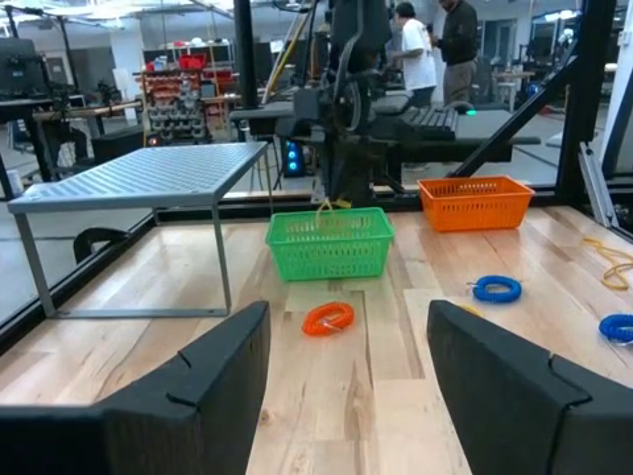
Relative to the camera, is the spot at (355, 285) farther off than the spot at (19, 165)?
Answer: no
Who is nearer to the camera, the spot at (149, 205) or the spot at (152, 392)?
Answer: the spot at (152, 392)
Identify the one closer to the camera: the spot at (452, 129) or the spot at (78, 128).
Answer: the spot at (452, 129)
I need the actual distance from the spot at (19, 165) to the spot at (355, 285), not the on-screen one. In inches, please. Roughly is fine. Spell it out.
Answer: one hundred eighty-four inches
